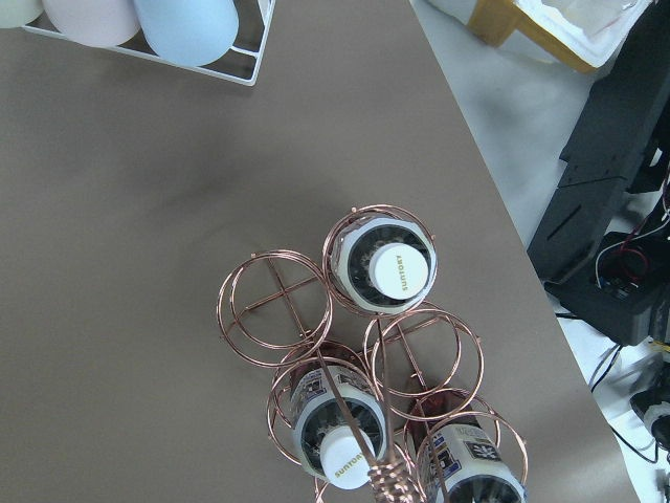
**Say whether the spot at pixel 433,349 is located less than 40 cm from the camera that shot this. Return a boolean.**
false

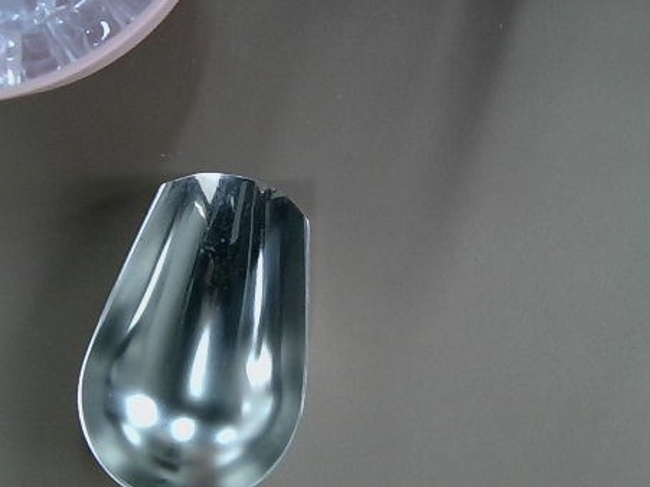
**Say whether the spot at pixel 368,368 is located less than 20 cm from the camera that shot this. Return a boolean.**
false

